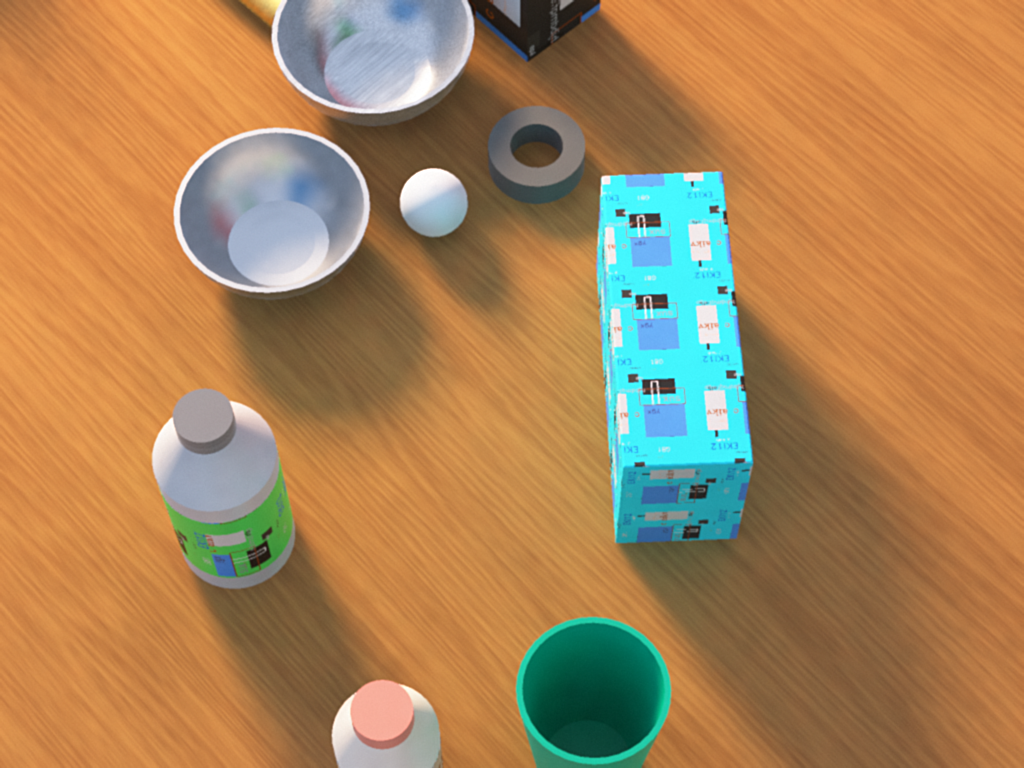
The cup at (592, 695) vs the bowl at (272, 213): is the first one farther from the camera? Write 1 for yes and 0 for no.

0

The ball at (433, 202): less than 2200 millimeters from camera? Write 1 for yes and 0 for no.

1

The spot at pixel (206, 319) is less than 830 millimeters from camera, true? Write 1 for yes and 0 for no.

0

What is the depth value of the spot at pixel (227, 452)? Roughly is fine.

1040 millimeters.

